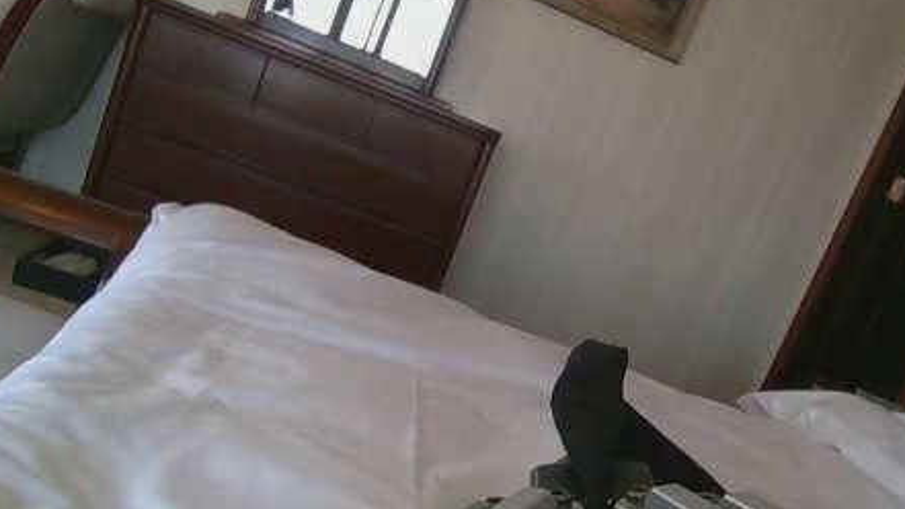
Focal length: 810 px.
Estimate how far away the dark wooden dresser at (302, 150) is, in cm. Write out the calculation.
Physical size ≈ 113.3 cm
Endpoints: (113, 92), (472, 203)
Size in pixels = sqrt((472 - 113)^2 + (203 - 92)^2) = 376 px
Distance = focal length * physical size / size in pixels = 810 * 113.3 / 376 = 244.1 cm
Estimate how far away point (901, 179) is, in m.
3.312
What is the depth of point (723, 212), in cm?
337.5
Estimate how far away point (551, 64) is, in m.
3.098
